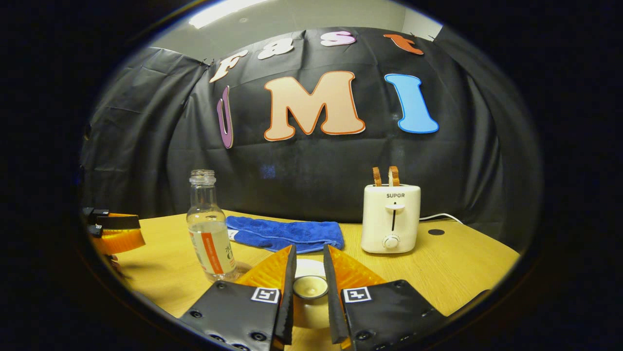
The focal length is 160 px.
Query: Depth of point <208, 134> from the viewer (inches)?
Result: Point <208, 134> sits about 26.1 in away.
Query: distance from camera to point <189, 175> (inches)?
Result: I'd estimate 24.9 in.
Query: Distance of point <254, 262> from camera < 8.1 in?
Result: no
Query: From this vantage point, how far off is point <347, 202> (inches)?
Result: Its depth is about 20.9 in.
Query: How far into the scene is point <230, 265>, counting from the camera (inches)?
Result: I'd estimate 7.1 in.
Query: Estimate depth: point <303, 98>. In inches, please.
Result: Close to 19.9 in.
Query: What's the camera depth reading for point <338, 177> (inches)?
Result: Roughly 20.6 in.
